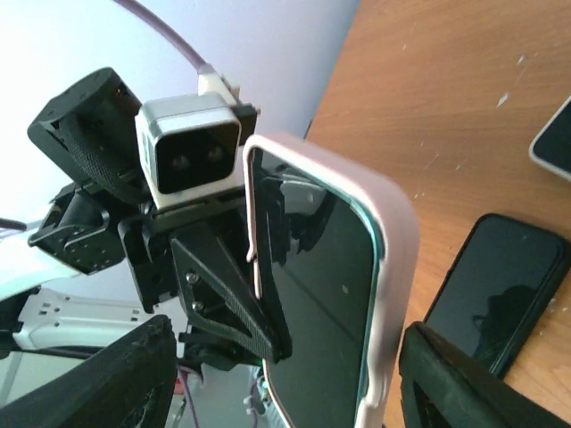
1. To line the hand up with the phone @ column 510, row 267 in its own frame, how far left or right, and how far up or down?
right 162 mm, down 80 mm
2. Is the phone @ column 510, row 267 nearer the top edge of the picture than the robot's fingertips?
yes
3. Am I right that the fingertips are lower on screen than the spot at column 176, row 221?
yes
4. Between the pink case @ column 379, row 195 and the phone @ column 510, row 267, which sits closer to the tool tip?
the pink case
